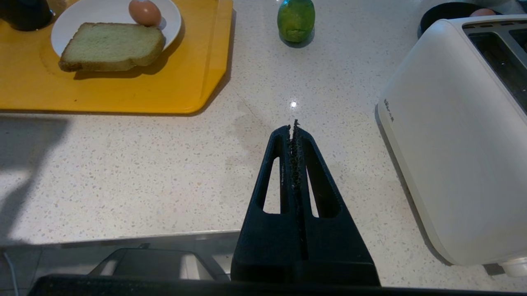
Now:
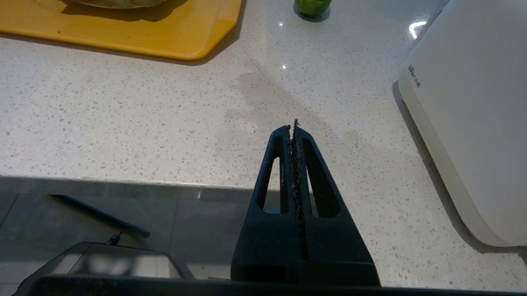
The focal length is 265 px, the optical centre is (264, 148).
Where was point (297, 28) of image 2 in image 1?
[283, 57]
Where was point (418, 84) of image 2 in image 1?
[392, 119]
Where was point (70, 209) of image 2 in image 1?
hidden
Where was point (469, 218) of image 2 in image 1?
[434, 241]
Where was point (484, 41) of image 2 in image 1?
[438, 95]
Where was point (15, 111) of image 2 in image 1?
[57, 184]
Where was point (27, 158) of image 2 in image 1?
[75, 225]
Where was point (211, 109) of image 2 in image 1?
[213, 159]
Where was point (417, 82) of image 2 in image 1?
[391, 117]
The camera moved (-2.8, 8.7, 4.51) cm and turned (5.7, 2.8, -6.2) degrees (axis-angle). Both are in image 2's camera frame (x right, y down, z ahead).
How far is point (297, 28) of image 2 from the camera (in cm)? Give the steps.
In image 1: (283, 57)
Lens distortion: small
Without the rotation = (283, 57) rotated by (-5.7, -2.8, 6.2) degrees = (278, 88)
Parallax in y = 88 - 28 = 60 px
Pixels from centre = 88 - 148 = -60 px
Depth = (focal length * move down - pixels from centre * move ahead) / parallax = (265 * 8.7 - (-60) * 4.51) / 60 = (2305.5 - (-270.6)) / 60 = 2576.1 / 60 = 42.9 cm
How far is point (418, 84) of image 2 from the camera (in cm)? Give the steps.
In image 1: (392, 119)
Lens distortion: small
Without the rotation = (392, 119) rotated by (-5.7, -2.8, 6.2) degrees = (377, 159)
Parallax in y = 159 - 84 = 75 px
Pixels from centre = 159 - 148 = 11 px
Depth = (focal length * move down - pixels from centre * move ahead) / parallax = (265 * 8.7 - 11 * 4.51) / 75 = (2305.5 - 49.61) / 75 = 2255.89 / 75 = 30.1 cm
